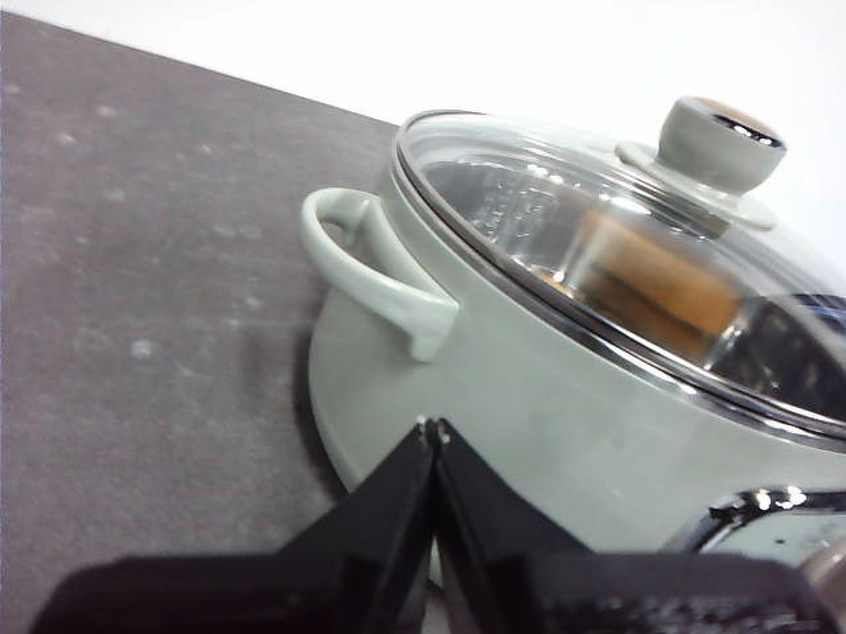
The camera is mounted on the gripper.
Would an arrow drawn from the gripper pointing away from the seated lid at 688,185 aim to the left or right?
left
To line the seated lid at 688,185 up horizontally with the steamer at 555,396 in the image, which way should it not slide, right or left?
right
